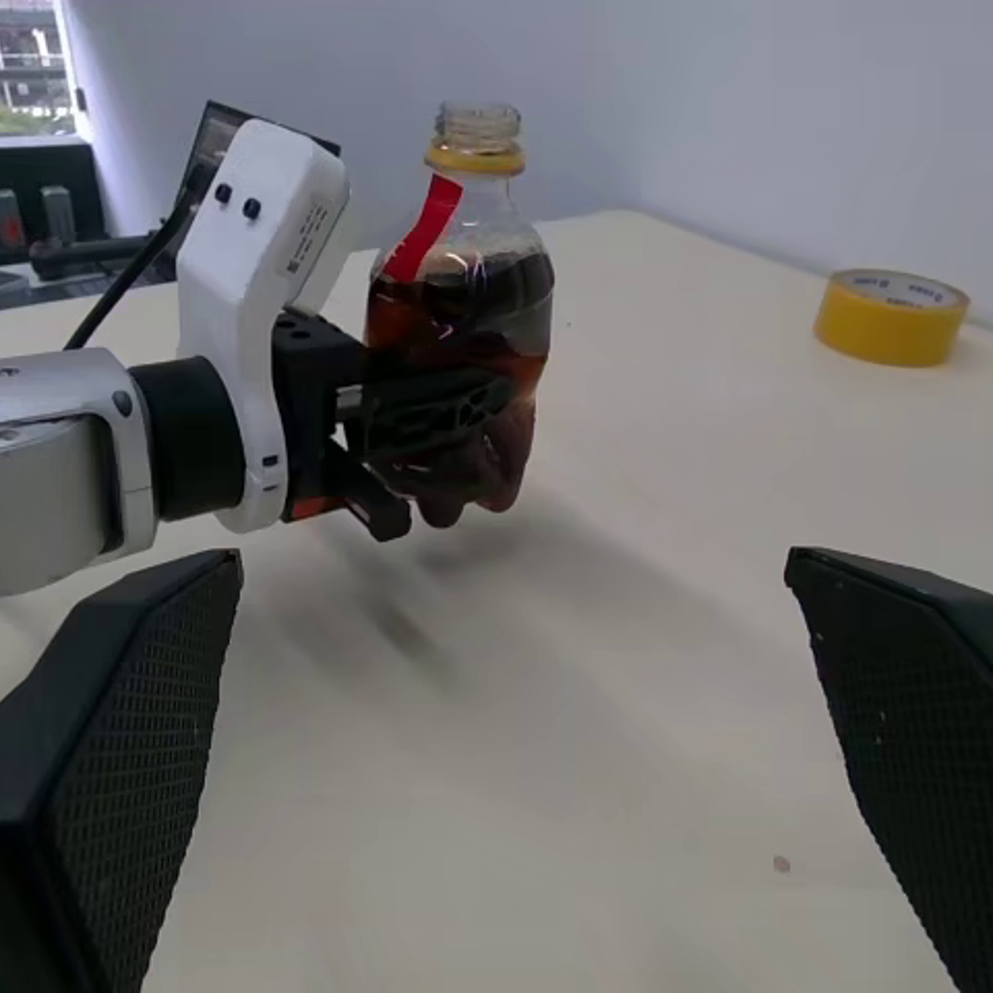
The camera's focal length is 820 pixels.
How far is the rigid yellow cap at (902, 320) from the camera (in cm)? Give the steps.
True size ≈ 9.0 cm
Opposite edges: (826, 297), (954, 337)
Size in pixels = √((954 - 826)² + (337 - 297)²) = 134 px
Distance from the camera = focal length × true size / size in pixels = 820 × 9.0 / 134 = 55.1 cm
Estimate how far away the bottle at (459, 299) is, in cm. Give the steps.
True size ≈ 16.0 cm
Opposite edges: (442, 527), (475, 104)
Size in pixels = √((475 - 442)² + (527 - 104)²) = 424 px
Distance from the camera = focal length × true size / size in pixels = 820 × 16.0 / 424 = 30.9 cm
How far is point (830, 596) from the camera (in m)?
0.10
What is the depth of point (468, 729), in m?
0.28
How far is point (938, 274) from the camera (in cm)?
65.7
